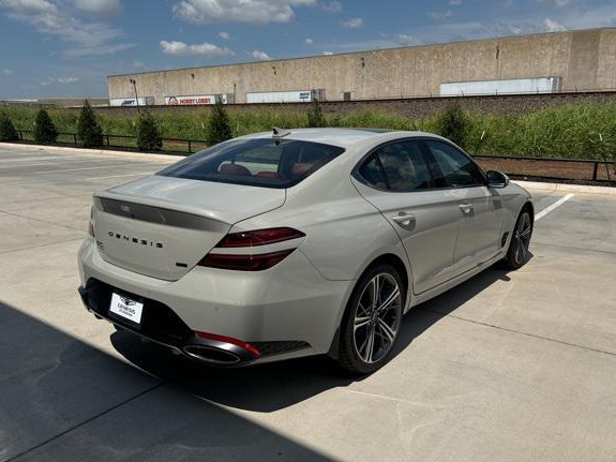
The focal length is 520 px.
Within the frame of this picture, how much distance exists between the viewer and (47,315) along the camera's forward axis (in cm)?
425

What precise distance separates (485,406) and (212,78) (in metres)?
77.2

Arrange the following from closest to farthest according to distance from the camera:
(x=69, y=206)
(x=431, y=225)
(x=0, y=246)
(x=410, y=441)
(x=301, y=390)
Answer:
(x=410, y=441)
(x=301, y=390)
(x=431, y=225)
(x=0, y=246)
(x=69, y=206)

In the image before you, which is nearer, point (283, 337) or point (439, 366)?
point (283, 337)

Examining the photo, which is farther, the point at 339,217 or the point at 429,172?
the point at 429,172

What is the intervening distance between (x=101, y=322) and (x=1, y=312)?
91 centimetres

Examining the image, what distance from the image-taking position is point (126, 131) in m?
33.8

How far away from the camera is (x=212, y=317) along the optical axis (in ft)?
8.59

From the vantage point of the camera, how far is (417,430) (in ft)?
9.05

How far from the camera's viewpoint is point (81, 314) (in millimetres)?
4292

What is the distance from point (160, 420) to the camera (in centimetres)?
284

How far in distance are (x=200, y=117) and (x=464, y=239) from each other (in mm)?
31091

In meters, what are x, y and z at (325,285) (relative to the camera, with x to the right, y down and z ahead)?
(0.10, 0.30, 2.86)

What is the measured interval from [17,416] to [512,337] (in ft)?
10.9

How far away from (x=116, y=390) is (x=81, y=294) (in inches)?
26.3

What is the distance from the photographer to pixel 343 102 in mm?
31828

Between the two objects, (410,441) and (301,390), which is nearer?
(410,441)

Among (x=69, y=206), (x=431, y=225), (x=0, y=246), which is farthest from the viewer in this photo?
(x=69, y=206)

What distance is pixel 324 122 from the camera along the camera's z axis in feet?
73.8

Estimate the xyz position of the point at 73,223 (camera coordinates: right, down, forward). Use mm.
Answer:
(-3514, -113, 7815)

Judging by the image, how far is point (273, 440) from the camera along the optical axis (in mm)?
2681

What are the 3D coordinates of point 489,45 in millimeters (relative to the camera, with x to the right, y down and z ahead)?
(18160, -18584, 51773)

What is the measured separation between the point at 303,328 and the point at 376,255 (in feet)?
2.25
